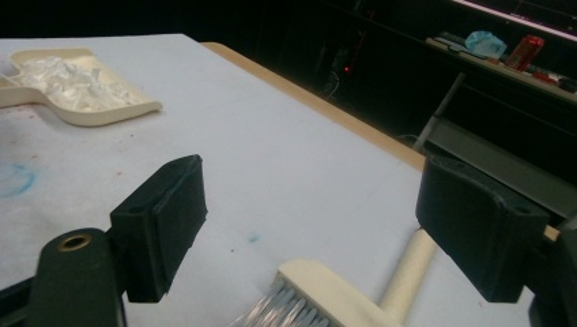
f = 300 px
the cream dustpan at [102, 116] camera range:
31.0 centimeters
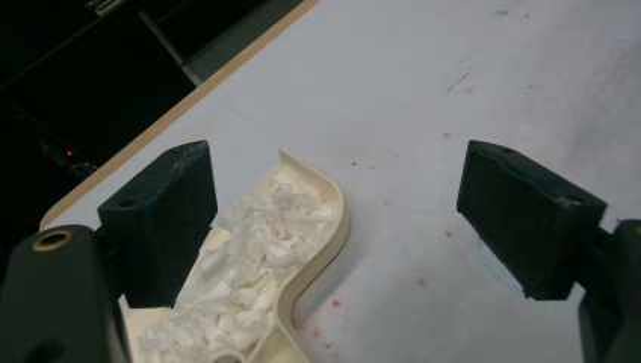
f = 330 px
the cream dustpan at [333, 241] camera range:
17.8 centimeters
